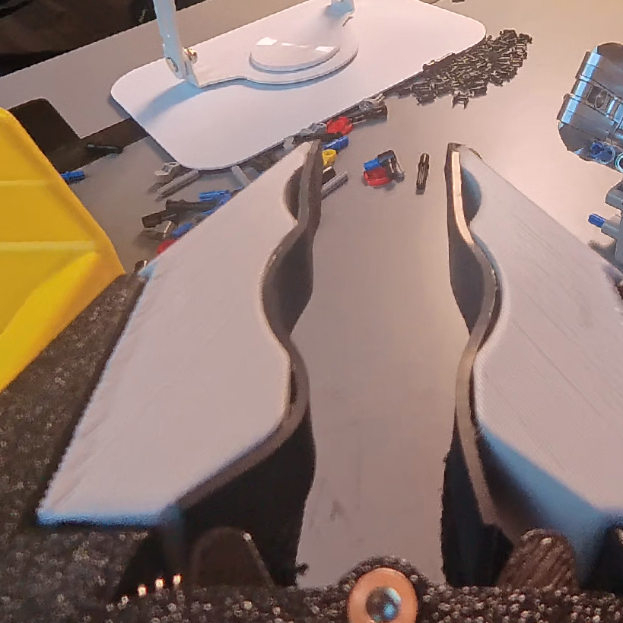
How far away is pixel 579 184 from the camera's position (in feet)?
0.879

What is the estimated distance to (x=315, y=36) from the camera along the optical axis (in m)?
0.402

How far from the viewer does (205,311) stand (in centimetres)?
9.3

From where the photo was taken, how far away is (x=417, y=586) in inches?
2.26

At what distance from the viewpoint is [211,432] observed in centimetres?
7.6

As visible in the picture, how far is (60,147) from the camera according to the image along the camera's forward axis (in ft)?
1.274

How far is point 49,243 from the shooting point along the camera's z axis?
23.1cm

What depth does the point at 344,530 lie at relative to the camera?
195 mm

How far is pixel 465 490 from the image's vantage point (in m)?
0.190
